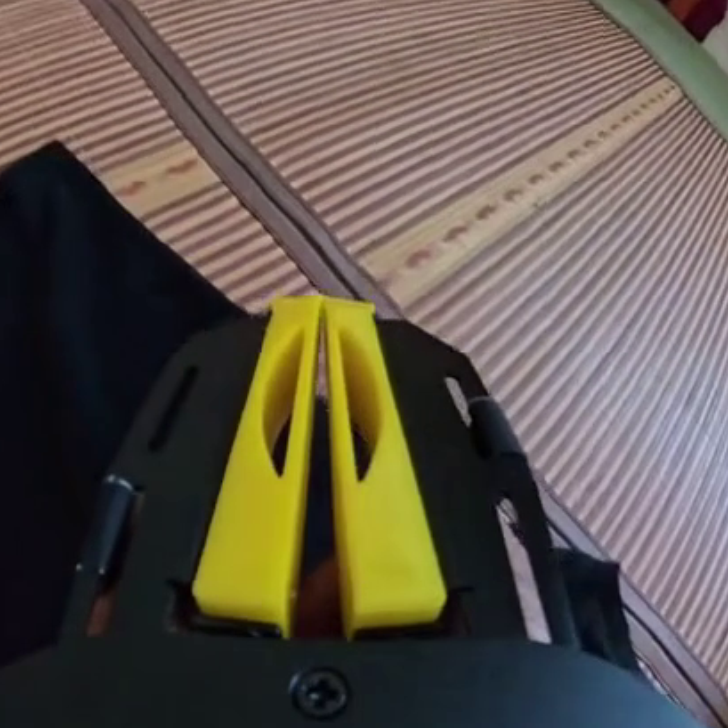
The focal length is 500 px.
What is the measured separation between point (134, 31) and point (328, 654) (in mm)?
490

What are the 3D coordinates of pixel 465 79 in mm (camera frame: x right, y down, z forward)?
(114, -297, 472)

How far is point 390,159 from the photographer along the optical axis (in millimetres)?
389

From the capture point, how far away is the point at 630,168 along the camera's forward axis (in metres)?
0.524

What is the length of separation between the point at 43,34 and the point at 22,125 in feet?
0.396

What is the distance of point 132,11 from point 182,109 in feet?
0.499

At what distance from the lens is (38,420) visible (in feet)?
0.770

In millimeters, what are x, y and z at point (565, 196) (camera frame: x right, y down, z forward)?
(200, -158, 453)

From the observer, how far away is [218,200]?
1.067 ft

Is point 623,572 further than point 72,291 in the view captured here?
Yes

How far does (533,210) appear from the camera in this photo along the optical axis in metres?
0.429

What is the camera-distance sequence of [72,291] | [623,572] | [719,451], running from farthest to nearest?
1. [719,451]
2. [623,572]
3. [72,291]

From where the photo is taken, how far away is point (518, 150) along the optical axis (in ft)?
1.494

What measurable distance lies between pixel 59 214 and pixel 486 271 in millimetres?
317

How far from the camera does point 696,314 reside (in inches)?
18.54

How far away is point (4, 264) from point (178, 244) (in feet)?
0.378

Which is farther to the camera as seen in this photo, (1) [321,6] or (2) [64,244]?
(1) [321,6]

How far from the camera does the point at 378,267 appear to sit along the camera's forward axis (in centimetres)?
35.5

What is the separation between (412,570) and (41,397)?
25.1 centimetres

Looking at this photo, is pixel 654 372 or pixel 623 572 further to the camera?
pixel 654 372

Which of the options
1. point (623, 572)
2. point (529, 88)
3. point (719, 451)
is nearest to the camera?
point (623, 572)

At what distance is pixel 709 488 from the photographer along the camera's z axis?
15.53 inches

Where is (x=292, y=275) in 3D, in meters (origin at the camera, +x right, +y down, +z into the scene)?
(-0.047, -0.059, 0.329)
